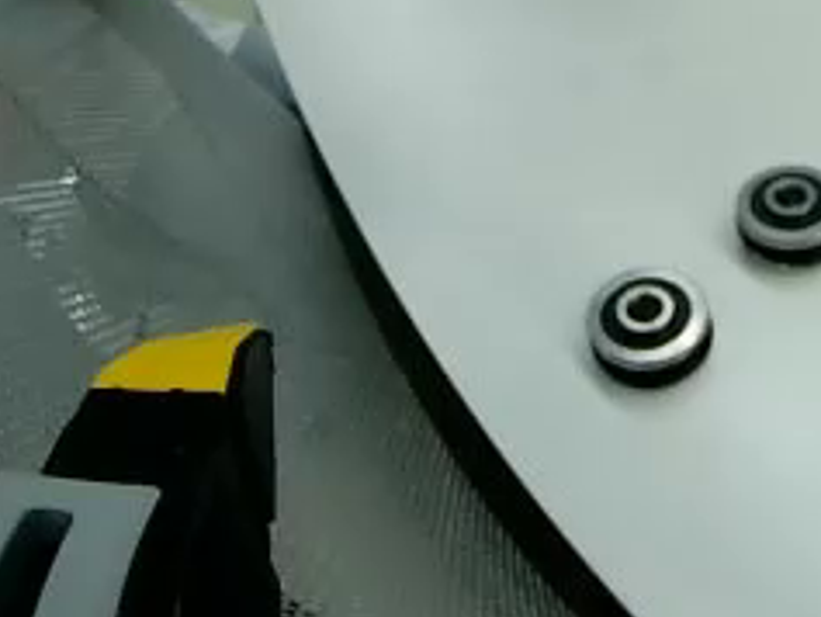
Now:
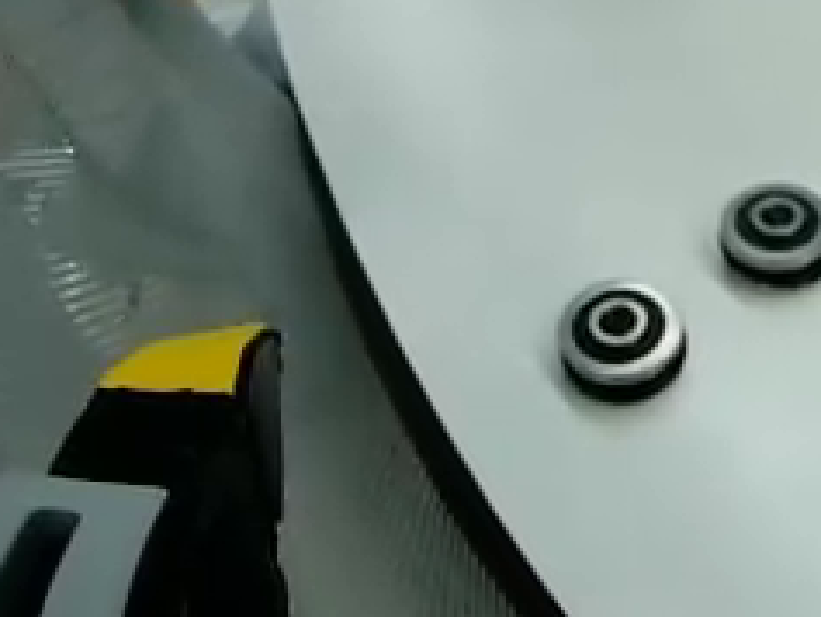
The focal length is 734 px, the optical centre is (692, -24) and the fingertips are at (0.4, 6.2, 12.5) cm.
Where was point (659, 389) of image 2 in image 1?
[688, 374]
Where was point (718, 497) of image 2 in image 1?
[754, 476]
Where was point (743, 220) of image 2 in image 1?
[757, 202]
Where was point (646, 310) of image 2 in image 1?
[671, 296]
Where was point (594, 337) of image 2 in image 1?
[622, 325]
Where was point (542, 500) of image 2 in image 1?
[584, 490]
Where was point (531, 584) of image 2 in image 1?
[581, 573]
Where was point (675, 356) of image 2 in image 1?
[701, 341]
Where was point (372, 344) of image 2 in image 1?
[395, 343]
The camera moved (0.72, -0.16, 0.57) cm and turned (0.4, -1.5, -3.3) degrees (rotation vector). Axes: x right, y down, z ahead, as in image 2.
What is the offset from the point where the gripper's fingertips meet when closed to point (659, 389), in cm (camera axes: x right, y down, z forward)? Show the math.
Match in image 1: (688, 374)
Lens distortion: large, but it has little effect on this depth
Corrected for the turn = (688, 374) rotated by (-0.4, 1.5, 3.3) degrees = (684, 380)
Disparity in x = 684 - 659 = 25 px
Pixels from centre = 684 - 692 = -8 px
Depth = (focal length · move right - pixels from centre · move ahead) / disparity = (734 · 0.72 - (-8) · 0.57) / 25 = (528.48 - (-4.56)) / 25 = 533.04 / 25 = 21.3 cm
Right of the camera ≈ -1.1 cm
Down from the camera ≈ 13.5 cm
Offset = (right, down, depth) - fingertips = (-1.1, 13.5, 21.3) - (0.4, 6.2, 12.5) = (-1.5, 7.3, 8.8) cm
Between the fingers? no
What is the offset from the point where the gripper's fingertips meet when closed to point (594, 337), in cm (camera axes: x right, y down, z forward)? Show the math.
Match in image 1: (622, 325)
Lens distortion: large, but it has little effect on this depth
Corrected for the turn = (622, 325) rotated by (-0.4, 1.5, 3.3) degrees = (621, 326)
Disparity in x = 621 - 594 = 27 px
Pixels from centre = 621 - 692 = -71 px
Depth = (focal length · move right - pixels from centre · move ahead) / disparity = (734 · 0.72 - (-71) · 0.57) / 27 = (528.48 - (-40.47)) / 27 = 568.95 / 27 = 21.1 cm
Right of the camera ≈ -3.1 cm
Down from the camera ≈ 11.5 cm
Offset = (right, down, depth) - fingertips = (-3.1, 11.5, 21.1) - (0.4, 6.2, 12.5) = (-3.5, 5.3, 8.6) cm
Between the fingers? no
